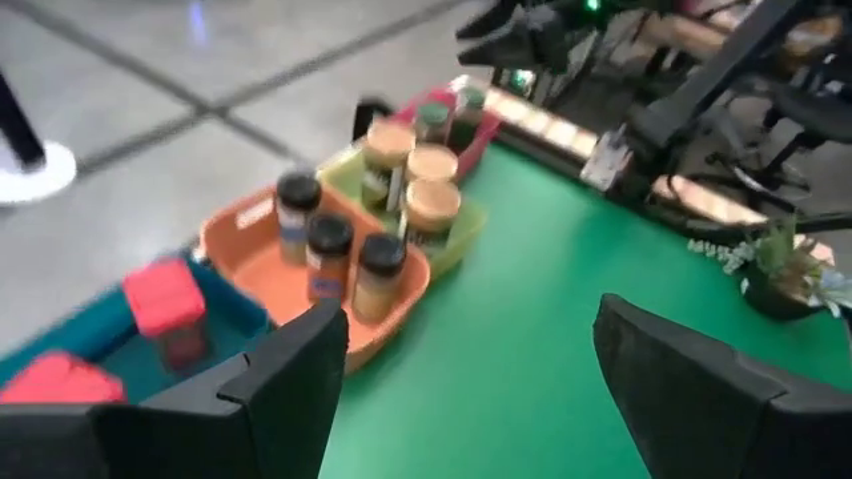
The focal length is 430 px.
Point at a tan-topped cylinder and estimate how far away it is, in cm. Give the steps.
Location: (389, 140)
Endpoints: (372, 207), (394, 122)
Span in the image = sqrt((394 - 372)^2 + (207 - 122)^2) = 88 px
Physical span: about 11.1 cm
Depth = focal length * physical span / span in the image = 430 * 11.1 / 88 = 54.2 cm
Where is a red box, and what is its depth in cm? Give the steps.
Location: (161, 288)
Endpoints: (151, 265), (191, 364)
Span in the image = sqrt((191 - 151)^2 + (364 - 265)^2) = 107 px
Physical span: about 9.5 cm
Depth = focal length * physical span / span in the image = 430 * 9.5 / 107 = 38.2 cm
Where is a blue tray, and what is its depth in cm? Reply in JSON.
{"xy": [96, 334], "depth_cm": 36.7}
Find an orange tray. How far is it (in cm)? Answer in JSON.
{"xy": [241, 232], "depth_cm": 46.0}
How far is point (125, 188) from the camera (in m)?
1.649
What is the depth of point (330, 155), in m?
2.023
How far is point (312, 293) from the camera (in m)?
0.457
